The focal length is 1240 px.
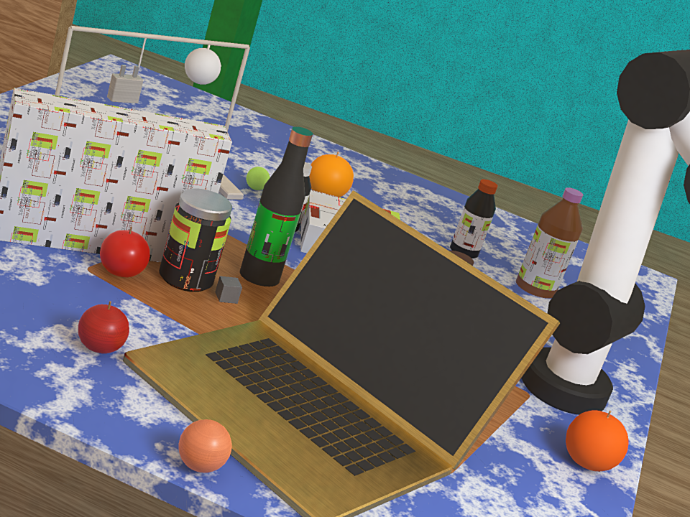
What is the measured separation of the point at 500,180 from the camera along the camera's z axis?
458.7 centimetres

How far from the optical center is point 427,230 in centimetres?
213.9

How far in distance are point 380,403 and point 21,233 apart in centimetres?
54.1

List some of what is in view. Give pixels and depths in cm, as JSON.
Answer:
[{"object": "bottle", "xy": [277, 215], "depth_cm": 172.2}, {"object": "laptop", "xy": [357, 367], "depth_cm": 156.5}]

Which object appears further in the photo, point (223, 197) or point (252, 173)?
point (252, 173)

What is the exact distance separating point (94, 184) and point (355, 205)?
0.351 meters

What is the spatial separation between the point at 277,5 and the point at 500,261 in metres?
2.692

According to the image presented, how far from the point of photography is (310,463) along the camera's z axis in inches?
54.58

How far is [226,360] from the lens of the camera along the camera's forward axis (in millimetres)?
1534

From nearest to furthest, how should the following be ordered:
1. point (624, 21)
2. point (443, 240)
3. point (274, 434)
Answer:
point (274, 434)
point (443, 240)
point (624, 21)

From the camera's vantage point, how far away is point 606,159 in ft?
14.877

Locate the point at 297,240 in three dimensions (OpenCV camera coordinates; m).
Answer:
(-0.075, -0.029, 1.947)

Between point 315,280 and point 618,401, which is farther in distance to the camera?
point 618,401

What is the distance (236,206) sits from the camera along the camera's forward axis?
1996 mm

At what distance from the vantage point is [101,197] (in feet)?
5.483

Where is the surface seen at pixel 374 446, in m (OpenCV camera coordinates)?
(0.035, 0.222, 1.453)

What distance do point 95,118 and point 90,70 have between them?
0.795 m

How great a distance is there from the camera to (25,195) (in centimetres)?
164.1
